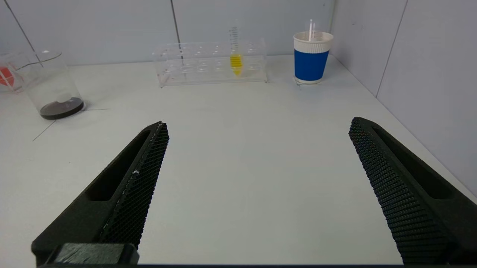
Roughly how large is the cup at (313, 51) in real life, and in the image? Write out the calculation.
Physical size ≈ 10.5 cm
Edges: (313, 32), (313, 83)
Apparent size = 83 − 32 = 51 px
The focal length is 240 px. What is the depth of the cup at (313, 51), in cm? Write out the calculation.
Depth = focal length × physical size / apparent size = 240 × 10.5 / 51 = 49.4 cm
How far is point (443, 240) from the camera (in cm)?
6.2
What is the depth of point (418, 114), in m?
0.349
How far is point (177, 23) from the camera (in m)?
0.620
